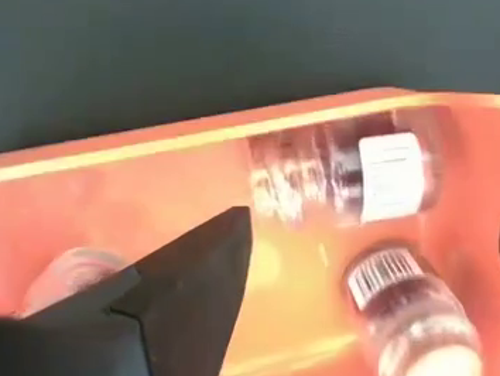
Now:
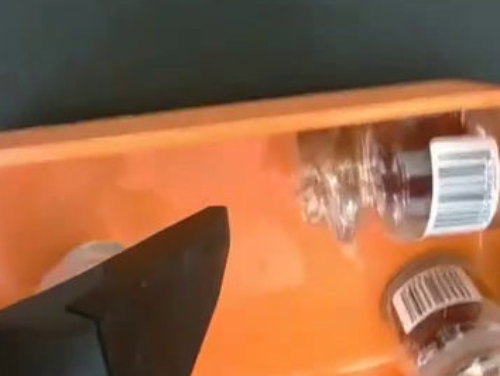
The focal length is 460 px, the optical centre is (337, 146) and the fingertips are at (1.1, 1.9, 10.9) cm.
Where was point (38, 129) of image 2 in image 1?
[24, 149]
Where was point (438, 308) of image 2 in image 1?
[386, 285]
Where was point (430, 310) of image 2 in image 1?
[378, 286]
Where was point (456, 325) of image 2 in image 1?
[402, 298]
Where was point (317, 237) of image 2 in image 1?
[273, 228]
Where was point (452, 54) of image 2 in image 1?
[384, 64]
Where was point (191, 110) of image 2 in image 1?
[157, 125]
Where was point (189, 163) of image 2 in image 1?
[158, 171]
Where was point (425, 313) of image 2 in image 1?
[375, 289]
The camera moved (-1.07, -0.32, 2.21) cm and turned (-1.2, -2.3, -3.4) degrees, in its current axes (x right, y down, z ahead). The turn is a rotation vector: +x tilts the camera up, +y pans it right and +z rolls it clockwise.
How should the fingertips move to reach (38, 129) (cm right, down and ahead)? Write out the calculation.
Same point in image 1: (24, 149)
Lens distortion: small, but there's too little parallax to triangulate reliably
Depth by eye ≈ 12.3 cm
Right of the camera = (x - centre x) × depth / focal length = (38 - 337) × 12.3 / 460 = -8.0 cm
Down from the camera = (y - centre y) × depth / focal length = (129 - 146) × 12.3 / 460 = -0.5 cm
Offset = (right, down, depth) - fingertips = (-8.0, -0.5, 12.3) - (1.1, 1.9, 10.9) = (-9.1, -2.4, 1.4) cm
Between the fingers? no
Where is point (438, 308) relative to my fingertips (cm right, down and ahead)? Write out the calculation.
Same point in image 1: (386, 285)
Lens distortion: small
Without the rotation = (386, 285) rotated by (1.2, 2.3, 3.4) degrees = (396, 278)
Shift in x = 396 - 438 = -42 px
Pixels from centre = 396 - 337 = 59 px
Depth = (focal length × move right - pixels from centre × move ahead) / shift = (460 × (-1.07) - 59 × 2.21) / (-42) = (-492.2 - 130.39) / (-42) = -622.59 / (-42) = 14.8 cm
Right of the camera = (x - centre x) × depth / focal length = (438 - 337) × 14.8 / 460 = 3.2 cm
Down from the camera = (y - centre y) × depth / focal length = (308 - 146) × 14.8 / 460 = 5.2 cm
Offset = (right, down, depth) - fingertips = (3.2, 5.2, 14.8) - (1.1, 1.9, 10.9) = (2.1, 3.3, 3.9) cm
Between the fingers? no
